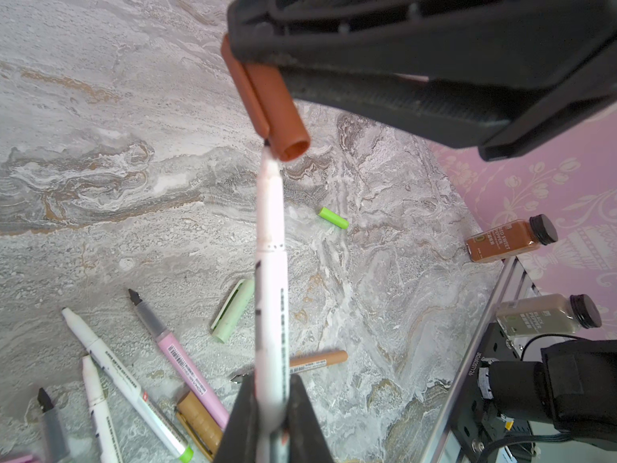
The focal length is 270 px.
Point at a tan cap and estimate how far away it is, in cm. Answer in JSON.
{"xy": [198, 423], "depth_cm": 19.3}
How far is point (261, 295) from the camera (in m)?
0.079
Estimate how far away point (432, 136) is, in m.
0.087
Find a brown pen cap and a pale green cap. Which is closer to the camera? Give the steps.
Brown pen cap: pixel (275, 104), depth ~ 7.5 cm
Pale green cap: pixel (232, 308), depth ~ 23.5 cm
Depths: 7.5 < 23.5
Answer: brown pen cap
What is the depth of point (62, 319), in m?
0.186
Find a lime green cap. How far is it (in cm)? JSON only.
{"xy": [332, 218], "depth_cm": 33.0}
